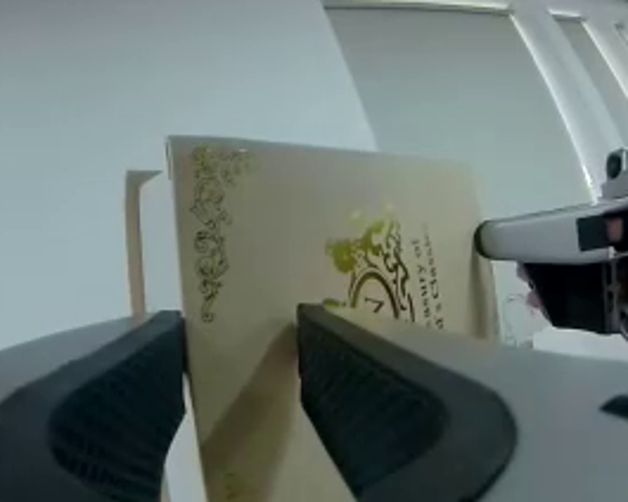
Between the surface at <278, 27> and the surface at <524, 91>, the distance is 1.49 metres.
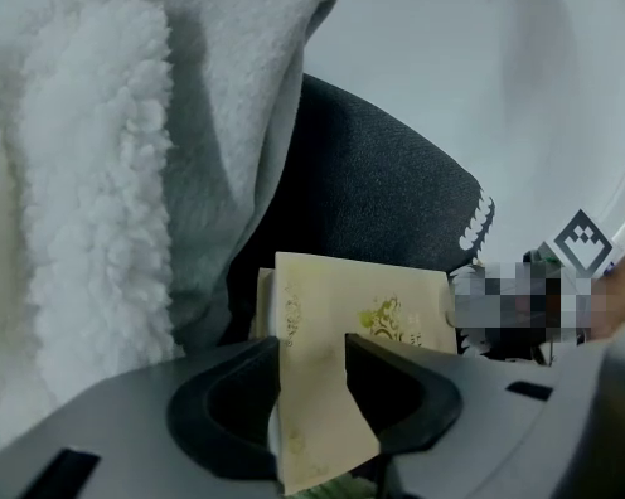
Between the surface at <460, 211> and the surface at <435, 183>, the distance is 0.07 metres.
